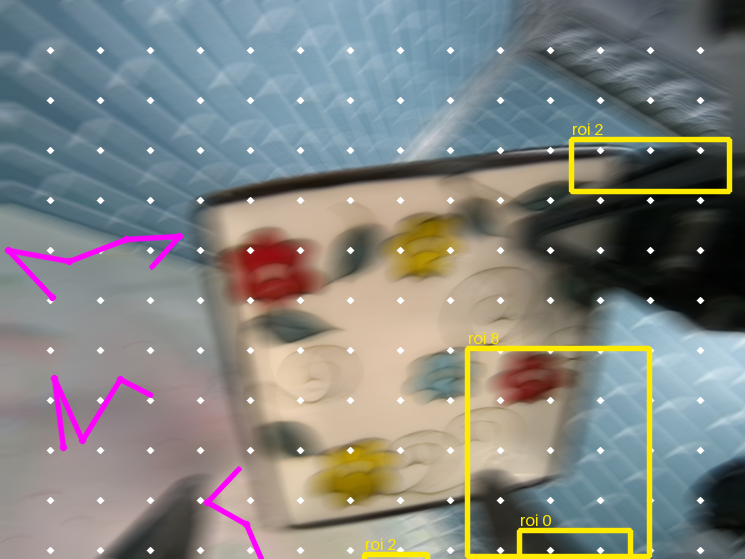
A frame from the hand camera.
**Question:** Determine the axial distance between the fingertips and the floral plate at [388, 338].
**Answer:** 0.081 m

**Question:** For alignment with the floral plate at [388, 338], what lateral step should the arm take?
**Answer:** 0.028 m to the right

